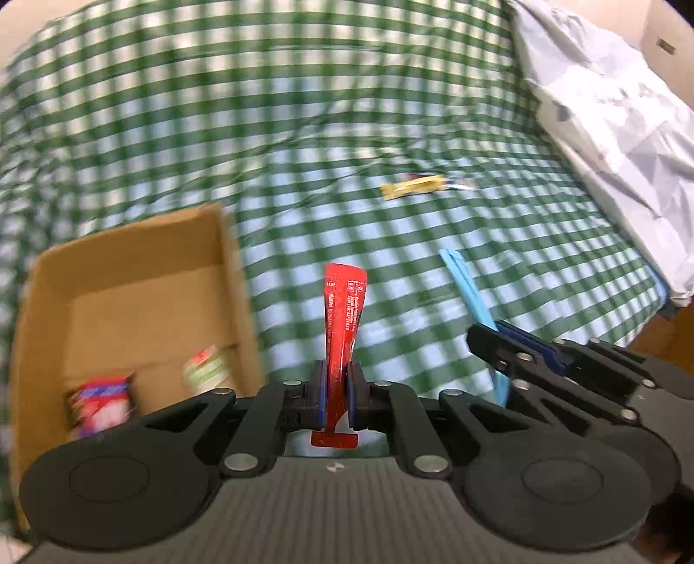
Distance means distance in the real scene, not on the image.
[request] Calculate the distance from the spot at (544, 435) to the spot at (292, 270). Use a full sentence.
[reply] Taking depth into account, the spot at (544, 435) and the spot at (292, 270) are 41.9 centimetres apart.
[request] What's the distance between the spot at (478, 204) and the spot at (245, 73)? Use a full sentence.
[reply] The distance separating the spot at (478, 204) and the spot at (245, 73) is roughly 51.1 centimetres.
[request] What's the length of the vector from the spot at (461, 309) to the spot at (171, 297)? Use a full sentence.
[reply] Between the spot at (461, 309) and the spot at (171, 297), the distance is 39.9 centimetres.
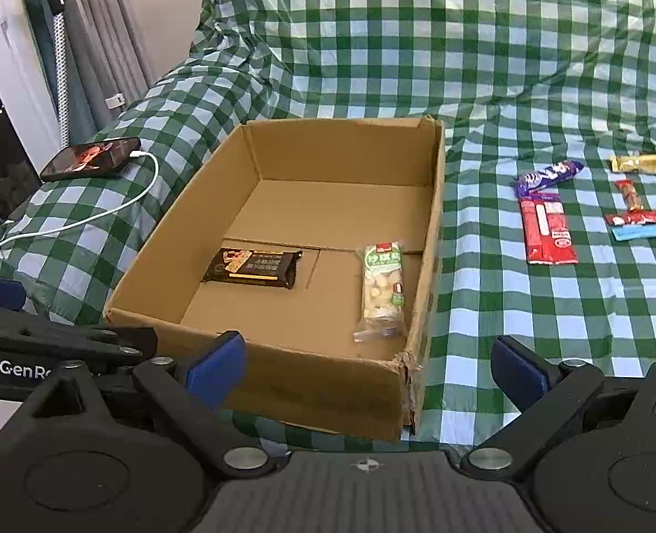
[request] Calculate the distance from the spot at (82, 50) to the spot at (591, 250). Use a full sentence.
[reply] Taking depth into account, the spot at (82, 50) and the spot at (591, 250) are 108.3 centimetres apart.
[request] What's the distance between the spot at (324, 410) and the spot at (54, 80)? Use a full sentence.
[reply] The distance separating the spot at (324, 410) and the spot at (54, 80) is roughly 104.3 centimetres.
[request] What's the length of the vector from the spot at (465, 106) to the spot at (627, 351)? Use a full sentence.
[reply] Between the spot at (465, 106) and the spot at (627, 351), the distance is 50.9 centimetres.
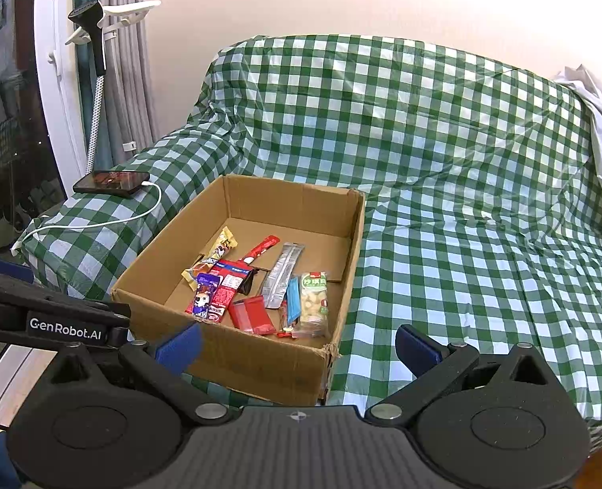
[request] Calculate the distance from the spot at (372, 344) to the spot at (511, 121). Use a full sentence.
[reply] Taking depth into account, the spot at (372, 344) and the spot at (511, 121) are 72.9 centimetres apart.
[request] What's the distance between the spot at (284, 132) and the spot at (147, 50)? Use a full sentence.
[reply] The distance separating the spot at (284, 132) and the spot at (147, 50) is roughly 74.1 centimetres.
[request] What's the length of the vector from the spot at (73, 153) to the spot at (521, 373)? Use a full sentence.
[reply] Between the spot at (73, 153) and the spot at (521, 373), the distance is 136.3 centimetres.
